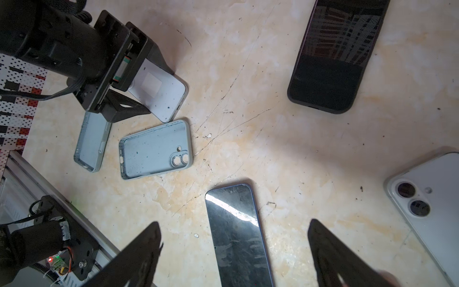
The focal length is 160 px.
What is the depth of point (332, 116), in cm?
19.5
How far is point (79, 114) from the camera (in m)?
0.36
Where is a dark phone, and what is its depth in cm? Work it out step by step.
Pixel: (330, 57)
Edges: (303, 39), (368, 59)
Size in the image = sqrt((368 - 303)^2 + (59 - 39)^2) = 68 px
Physical size: about 7.5 cm
Depth = focal length * physical size / size in the image = 160 * 7.5 / 68 = 17.6 cm
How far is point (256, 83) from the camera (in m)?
0.23
